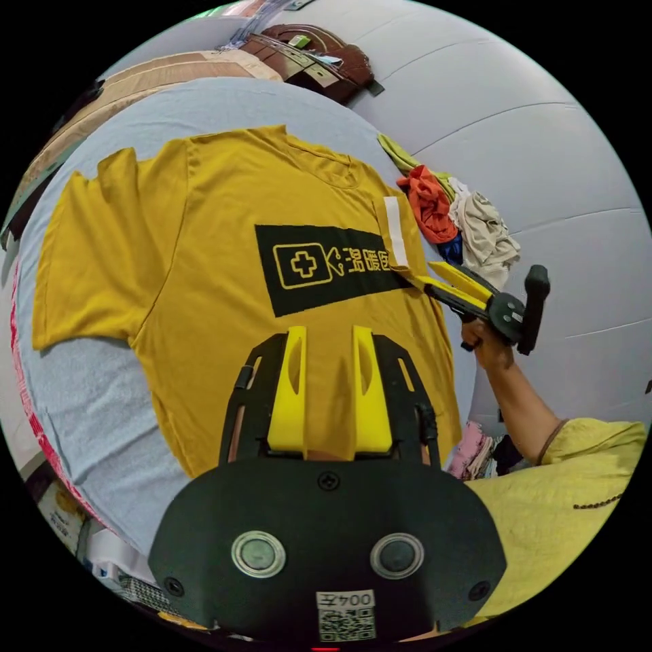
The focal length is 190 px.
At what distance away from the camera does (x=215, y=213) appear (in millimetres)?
192

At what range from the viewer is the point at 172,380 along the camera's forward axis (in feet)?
0.50

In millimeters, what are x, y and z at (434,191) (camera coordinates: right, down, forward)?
(339, -458, 464)

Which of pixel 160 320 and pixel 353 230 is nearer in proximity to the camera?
pixel 160 320

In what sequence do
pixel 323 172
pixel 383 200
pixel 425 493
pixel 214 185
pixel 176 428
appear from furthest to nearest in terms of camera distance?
pixel 383 200 > pixel 323 172 > pixel 214 185 > pixel 176 428 > pixel 425 493

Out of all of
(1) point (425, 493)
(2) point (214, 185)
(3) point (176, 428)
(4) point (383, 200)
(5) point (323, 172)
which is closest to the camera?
(1) point (425, 493)

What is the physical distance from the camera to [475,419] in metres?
1.33

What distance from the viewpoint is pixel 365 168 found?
0.40m

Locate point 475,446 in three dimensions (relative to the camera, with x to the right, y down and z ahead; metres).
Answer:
(1.118, 0.874, 1.050)

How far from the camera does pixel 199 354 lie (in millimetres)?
174

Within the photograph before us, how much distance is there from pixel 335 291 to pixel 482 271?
0.64 metres

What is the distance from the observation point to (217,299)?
0.629 feet

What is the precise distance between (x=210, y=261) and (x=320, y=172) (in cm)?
29.8

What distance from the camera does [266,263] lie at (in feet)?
0.76

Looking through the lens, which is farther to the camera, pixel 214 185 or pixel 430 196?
pixel 430 196

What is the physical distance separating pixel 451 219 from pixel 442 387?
62.0 cm

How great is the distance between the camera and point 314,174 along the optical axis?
0.30m

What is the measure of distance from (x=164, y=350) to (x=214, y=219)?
16.9cm

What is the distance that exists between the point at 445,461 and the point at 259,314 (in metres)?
0.78

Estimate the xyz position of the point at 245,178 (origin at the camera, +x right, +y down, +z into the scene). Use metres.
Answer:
(-0.129, -0.235, 0.218)

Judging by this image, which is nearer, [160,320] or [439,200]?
[160,320]

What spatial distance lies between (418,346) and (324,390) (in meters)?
0.28

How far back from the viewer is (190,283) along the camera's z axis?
0.17m
